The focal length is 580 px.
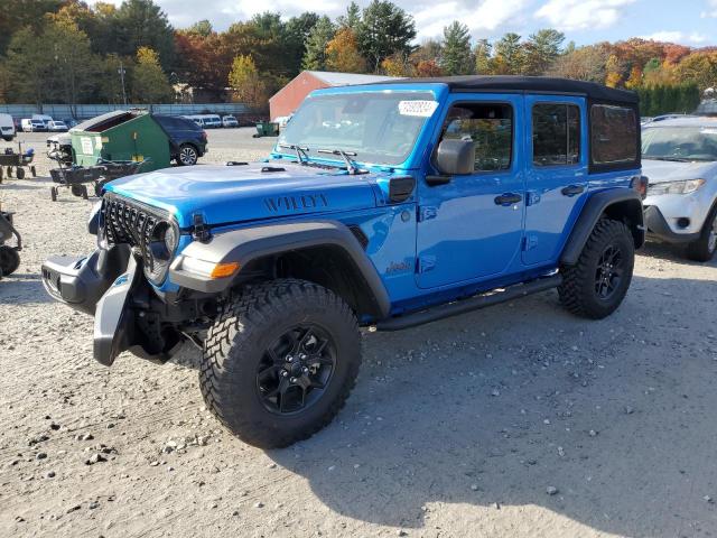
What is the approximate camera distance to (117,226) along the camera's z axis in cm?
351

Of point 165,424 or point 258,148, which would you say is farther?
point 258,148

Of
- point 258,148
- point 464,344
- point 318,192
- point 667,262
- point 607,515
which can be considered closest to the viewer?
point 607,515

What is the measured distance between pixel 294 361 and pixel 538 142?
2541 mm

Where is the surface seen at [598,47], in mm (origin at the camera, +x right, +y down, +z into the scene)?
(29056, -26753, 70625)

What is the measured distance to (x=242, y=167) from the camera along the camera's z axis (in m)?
3.99

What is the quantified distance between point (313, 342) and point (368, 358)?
120cm

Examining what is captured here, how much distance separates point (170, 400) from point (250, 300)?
1173 millimetres

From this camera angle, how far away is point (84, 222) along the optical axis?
9547mm

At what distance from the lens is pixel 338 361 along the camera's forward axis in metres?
3.31

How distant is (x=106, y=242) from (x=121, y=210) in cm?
34

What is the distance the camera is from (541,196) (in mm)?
4434

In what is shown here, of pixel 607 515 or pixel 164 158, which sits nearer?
pixel 607 515

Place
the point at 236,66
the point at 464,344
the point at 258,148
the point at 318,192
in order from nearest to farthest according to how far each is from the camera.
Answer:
the point at 318,192 → the point at 464,344 → the point at 258,148 → the point at 236,66

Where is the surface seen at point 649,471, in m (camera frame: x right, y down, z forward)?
(1.53, 1.07, 3.08)

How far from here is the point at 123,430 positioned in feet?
11.1

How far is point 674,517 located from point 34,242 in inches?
317

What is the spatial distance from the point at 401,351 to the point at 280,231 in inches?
74.0

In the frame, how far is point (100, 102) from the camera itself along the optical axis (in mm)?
70562

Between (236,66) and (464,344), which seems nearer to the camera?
(464,344)

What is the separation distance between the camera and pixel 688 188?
7020 mm

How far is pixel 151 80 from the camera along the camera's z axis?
70.0m

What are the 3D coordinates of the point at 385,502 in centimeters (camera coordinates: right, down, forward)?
(13, 113, 282)
